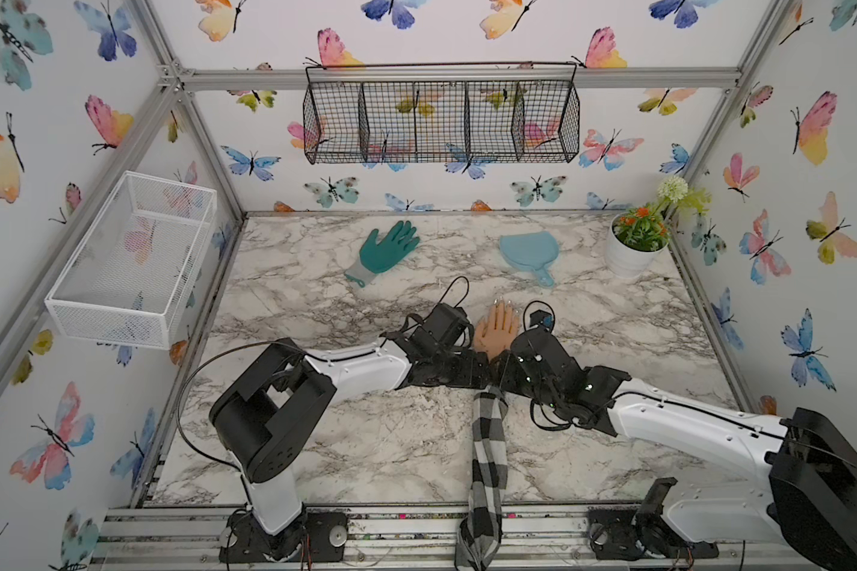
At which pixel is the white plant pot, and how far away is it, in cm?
(638, 245), 103.1 cm
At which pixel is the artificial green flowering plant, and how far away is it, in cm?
(635, 227), 97.1 cm
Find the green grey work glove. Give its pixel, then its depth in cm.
(376, 257), 113.5 cm
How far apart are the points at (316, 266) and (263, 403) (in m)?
0.65
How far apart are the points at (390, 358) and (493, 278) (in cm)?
52.7
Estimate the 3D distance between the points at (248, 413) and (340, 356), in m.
0.12
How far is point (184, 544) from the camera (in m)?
0.76
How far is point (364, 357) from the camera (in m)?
0.59
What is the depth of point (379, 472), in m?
0.82
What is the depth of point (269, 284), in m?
1.09
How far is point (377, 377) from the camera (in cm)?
60.3
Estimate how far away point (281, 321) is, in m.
1.03
